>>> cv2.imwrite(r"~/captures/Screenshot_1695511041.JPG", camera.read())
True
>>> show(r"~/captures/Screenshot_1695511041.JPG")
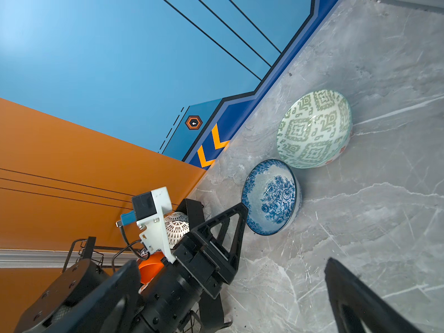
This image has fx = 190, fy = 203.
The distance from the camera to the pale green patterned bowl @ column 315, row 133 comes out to 329 millimetres.
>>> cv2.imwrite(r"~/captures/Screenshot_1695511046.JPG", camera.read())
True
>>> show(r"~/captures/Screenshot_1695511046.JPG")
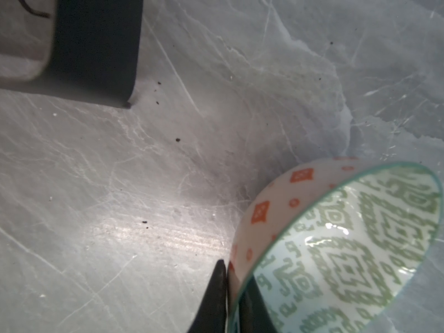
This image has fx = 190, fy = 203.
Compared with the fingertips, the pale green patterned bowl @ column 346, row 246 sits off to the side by 80 millimetres to the right.
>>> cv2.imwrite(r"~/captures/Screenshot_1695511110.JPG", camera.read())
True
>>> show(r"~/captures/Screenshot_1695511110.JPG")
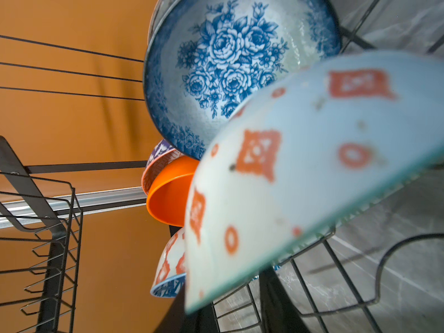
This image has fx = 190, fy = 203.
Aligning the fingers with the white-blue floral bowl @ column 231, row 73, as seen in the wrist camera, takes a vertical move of 80 millimetres up.
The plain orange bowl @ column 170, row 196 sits 140 millimetres from the gripper's fingertips.
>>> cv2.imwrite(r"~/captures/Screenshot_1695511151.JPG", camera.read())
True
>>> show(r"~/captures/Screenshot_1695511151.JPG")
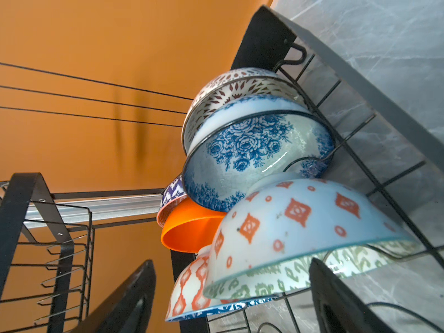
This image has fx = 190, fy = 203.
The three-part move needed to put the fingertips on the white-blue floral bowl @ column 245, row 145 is 17 millimetres to the right, 16 millimetres up and 115 millimetres forward.
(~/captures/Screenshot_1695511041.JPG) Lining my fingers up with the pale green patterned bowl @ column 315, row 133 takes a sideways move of 150 millimetres to the right.
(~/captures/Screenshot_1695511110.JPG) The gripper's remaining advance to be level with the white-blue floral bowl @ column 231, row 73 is 105 millimetres.
